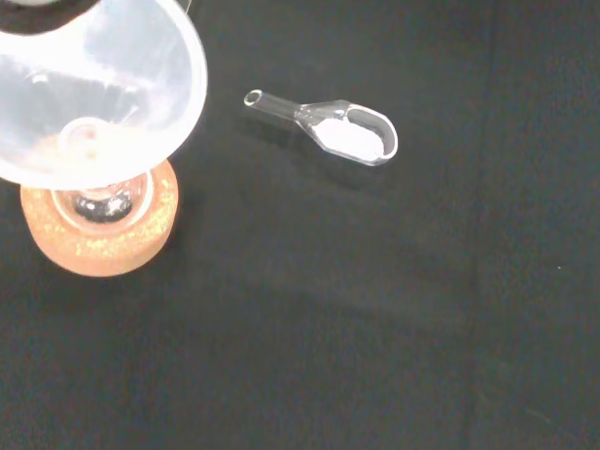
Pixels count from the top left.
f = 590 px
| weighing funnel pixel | x=340, y=130 |
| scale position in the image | Not visible. |
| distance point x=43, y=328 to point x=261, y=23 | 251 mm. |
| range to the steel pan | Steel pan not visible. |
